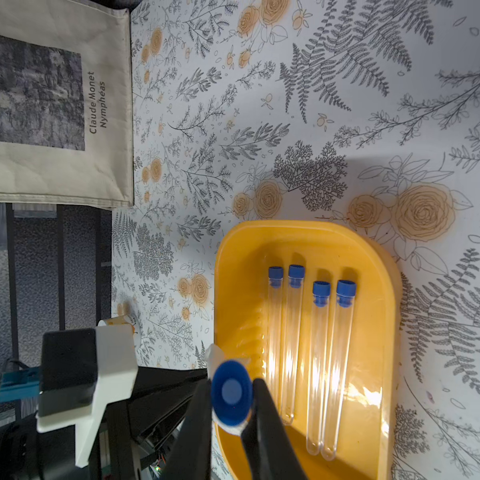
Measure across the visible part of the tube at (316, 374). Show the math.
Actual span ≈ 16.9 cm
Edge pixels: (313, 454), (321, 281)
Apparent span = √((321 - 313)² + (454 - 281)²) = 173 px
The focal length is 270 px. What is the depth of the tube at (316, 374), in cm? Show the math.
Distance from the camera = focal length · actual span / apparent span = 270 · 16.9 / 173 = 26.4 cm
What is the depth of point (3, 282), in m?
0.579
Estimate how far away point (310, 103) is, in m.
0.264
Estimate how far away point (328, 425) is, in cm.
25.9
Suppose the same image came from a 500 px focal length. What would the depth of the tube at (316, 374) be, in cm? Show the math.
Distance from the camera = focal length · actual span / apparent span = 500 · 16.9 / 173 = 48.8 cm
